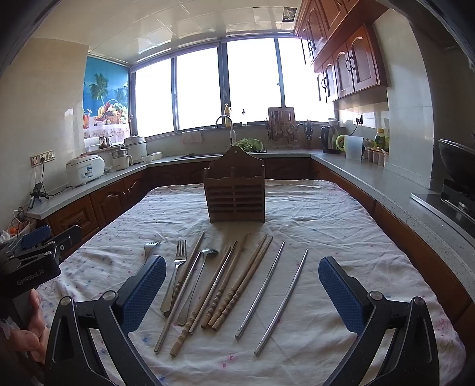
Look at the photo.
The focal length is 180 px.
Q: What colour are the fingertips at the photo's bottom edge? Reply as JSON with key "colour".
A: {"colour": "black"}
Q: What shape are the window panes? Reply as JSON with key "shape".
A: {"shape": "rectangular"}
Q: Estimate depth: the long steel spoon at (197, 284). Measure in cm.
A: around 26.5 cm
Q: From this photo, how wide is the upright slatted wooden utensil holder at (234, 193) (cm)?
A: around 14.4 cm
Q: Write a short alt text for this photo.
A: Long utensils laid out on a pale surface in a kitchen with bright windows and brown cabinets.
Q: What is the Euclidean distance between the upright slatted wooden utensil holder at (234, 193) and the long steel spoon at (197, 284) (cm)?
A: around 23.1 cm
